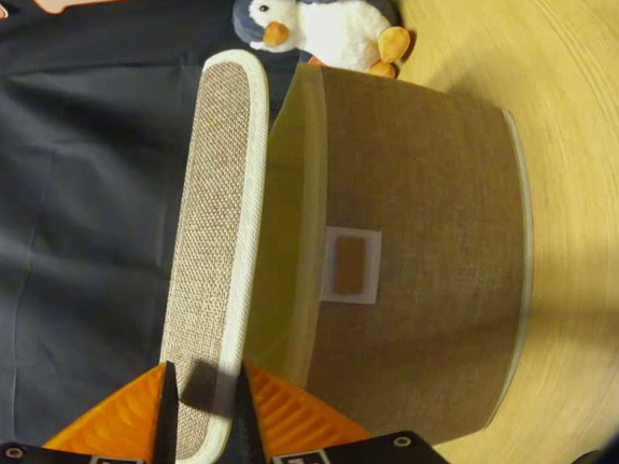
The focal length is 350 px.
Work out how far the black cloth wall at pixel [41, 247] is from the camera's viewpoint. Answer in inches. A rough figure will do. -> 29
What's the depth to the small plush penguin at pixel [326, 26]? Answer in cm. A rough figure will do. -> 38
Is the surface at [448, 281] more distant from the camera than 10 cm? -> yes
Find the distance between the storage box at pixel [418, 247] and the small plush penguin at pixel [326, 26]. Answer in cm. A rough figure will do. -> 36
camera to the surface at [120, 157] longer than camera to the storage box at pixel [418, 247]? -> yes
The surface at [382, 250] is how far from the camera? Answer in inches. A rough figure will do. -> 7
